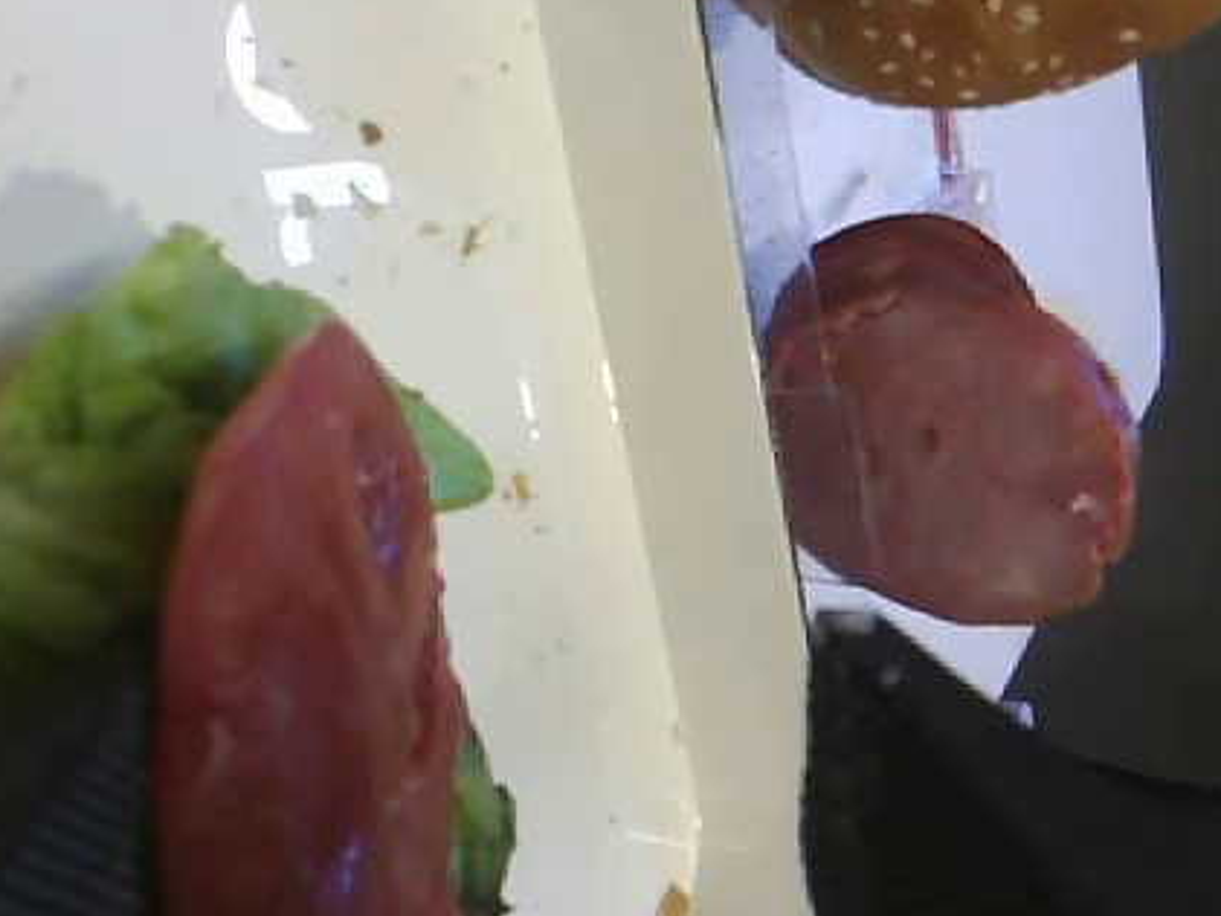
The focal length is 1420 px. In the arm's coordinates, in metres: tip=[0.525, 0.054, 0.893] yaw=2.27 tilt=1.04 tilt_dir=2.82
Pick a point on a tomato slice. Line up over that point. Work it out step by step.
Tomato slice: at (308, 801)
Going straight down, the gripper lands at: (391, 702)
Gap right in the image ≈ -0.012 m
Gap up in the image ≈ -0.007 m
Image right, in the arm's axes = (cos(yaw), sin(yaw)) = (cos(2.27), sin(2.27)) = (-0.644, 0.765)
Image up, in the arm's axes = (-sin(yaw), cos(yaw)) = (-0.765, -0.644)
Move = gap right * image right + gap up * image up = -0.012 * (-0.644, 0.765) + (-0.007) * (-0.765, -0.644) = (0.013, -0.005) m
New position = tip + move = (0.525, 0.054) + (0.013, -0.005) = (0.538, 0.049) m
Length of the move = sqrt(0.013^2 + (-0.005)^2) = 0.014 m
Lined up before the move (within 0.02 m)? 0.014 < 0.02, so yes
